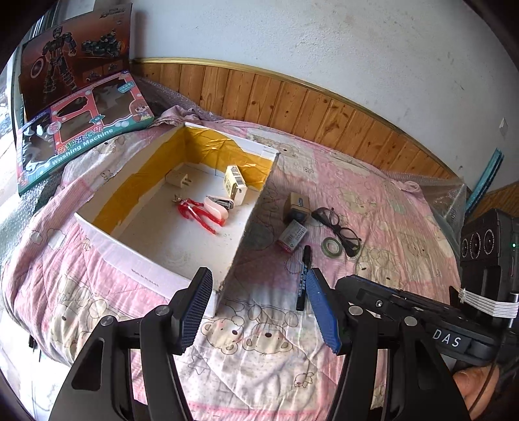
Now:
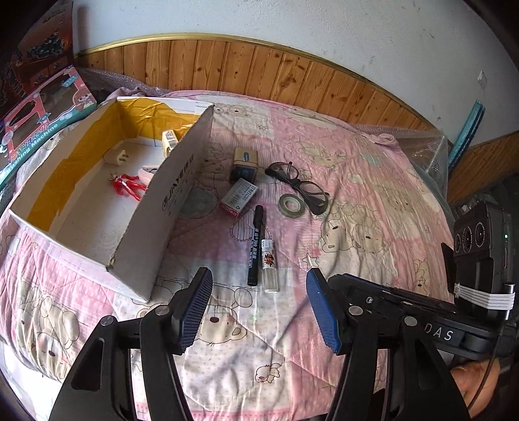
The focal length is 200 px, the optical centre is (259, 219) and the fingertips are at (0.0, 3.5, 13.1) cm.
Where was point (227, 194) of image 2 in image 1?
[283, 233]
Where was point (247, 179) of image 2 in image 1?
[299, 221]
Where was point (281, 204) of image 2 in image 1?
[324, 246]
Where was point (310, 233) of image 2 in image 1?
[345, 272]
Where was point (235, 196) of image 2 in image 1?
[289, 236]
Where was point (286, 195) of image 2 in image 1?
[328, 238]
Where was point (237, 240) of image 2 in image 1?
[289, 273]
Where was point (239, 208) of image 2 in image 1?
[292, 246]
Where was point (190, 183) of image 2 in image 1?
[252, 219]
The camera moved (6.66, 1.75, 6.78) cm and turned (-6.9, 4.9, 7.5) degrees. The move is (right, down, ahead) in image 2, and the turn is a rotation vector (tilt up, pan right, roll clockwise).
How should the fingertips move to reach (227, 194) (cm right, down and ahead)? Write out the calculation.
In image 1: (283, 233)
Lens distortion: small
Corrected for the turn = (283, 233) rotated by (6.9, -4.9, -7.5) degrees = (266, 207)
Shift in x = 266 - 227 = 39 px
Pixels from centre = 266 - 259 = 7 px
Depth = (focal length · move right - pixels from centre · move ahead) / shift = (200 · 6.66 - 7 · 6.78) / 39 = (1332 - 47.46) / 39 = 1284.54 / 39 = 32.9 cm
Right of the camera = (x - centre x) · depth / focal length = (227 - 259) · 32.9 / 200 = -5.3 cm
Down from the camera = (y - centre y) · depth / focal length = (194 - 219) · 32.9 / 200 = -4.1 cm
From the fingertips = (right, down, depth) - fingertips = (-5.3, -4.1, 32.9) - (0.0, 3.5, 13.1) = (-5.3, -7.6, 19.8) cm
Between the fingers? no
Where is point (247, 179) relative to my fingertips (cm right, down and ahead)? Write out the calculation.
In image 1: (299, 221)
Lens distortion: small
Corrected for the turn = (299, 221) rotated by (6.9, -4.9, -7.5) degrees = (280, 193)
Shift in x = 280 - 247 = 33 px
Pixels from centre = 280 - 259 = 21 px
Depth = (focal length · move right - pixels from centre · move ahead) / shift = (200 · 6.66 - 21 · 6.78) / 33 = (1332 - 142.38) / 33 = 1189.62 / 33 = 36.0 cm
Right of the camera ≈ -2.1 cm
Down from the camera ≈ -7.4 cm
From the fingertips = (right, down, depth) - fingertips = (-2.1, -7.4, 36.0) - (0.0, 3.5, 13.1) = (-2.1, -10.9, 22.9) cm
Between the fingers? no
